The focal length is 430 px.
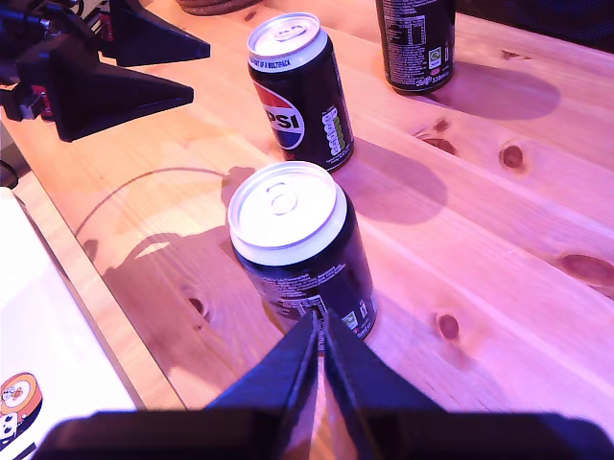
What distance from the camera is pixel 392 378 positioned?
0.090 meters

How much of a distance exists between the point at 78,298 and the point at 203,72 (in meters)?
0.318

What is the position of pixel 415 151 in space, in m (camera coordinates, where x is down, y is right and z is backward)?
(-0.068, 0.087, -0.369)

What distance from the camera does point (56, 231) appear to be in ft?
1.372

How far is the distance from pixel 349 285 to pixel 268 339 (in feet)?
0.320

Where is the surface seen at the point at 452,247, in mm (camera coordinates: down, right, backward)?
(11, 97, -303)

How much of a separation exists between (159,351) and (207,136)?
0.235 m

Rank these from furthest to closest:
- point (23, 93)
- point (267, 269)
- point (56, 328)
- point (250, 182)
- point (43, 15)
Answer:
point (56, 328) → point (43, 15) → point (23, 93) → point (250, 182) → point (267, 269)

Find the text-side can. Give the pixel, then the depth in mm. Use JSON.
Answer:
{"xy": [298, 244], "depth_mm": 194}

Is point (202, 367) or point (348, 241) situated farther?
point (202, 367)

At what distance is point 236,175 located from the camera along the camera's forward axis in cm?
40.5

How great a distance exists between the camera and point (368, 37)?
1.626 feet

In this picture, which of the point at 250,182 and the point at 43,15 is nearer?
the point at 250,182

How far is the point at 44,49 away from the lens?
0.248m

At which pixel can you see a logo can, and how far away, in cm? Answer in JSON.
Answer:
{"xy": [298, 91], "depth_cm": 31.1}

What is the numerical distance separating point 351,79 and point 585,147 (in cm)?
23.0

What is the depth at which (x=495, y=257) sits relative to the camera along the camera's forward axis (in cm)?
29.0

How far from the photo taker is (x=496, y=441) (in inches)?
2.07

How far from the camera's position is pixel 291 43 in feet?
0.985
